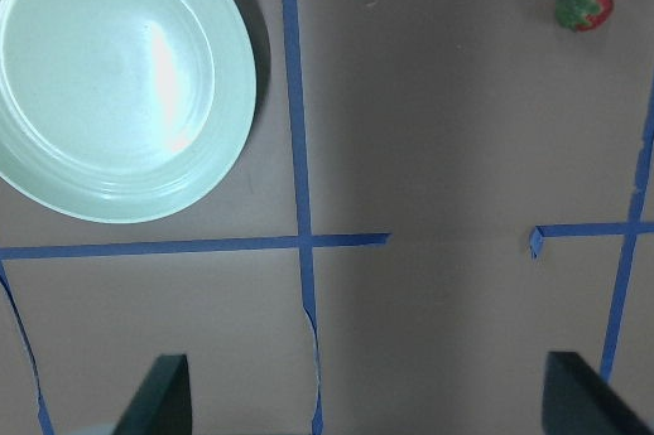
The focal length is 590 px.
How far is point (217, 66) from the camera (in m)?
0.38
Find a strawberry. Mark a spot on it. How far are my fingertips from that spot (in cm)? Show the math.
Where the fingertips would meet: at (365, 365), depth ≈ 15.9 cm
Strawberry: at (583, 0), depth ≈ 33.8 cm
Ahead = object depth - fingertip depth = 33.8 - 15.9 = 17.9 cm
Right of the fingertips ≈ 13.8 cm
Down from the fingertips ≈ -16.6 cm
Total distance = sqrt(ahead^2 + right^2 + down^2) = sqrt(17.9^2 + 13.8^2 + (-16.6)^2) = 28.0 cm
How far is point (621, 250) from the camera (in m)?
0.43
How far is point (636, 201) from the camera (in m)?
0.42
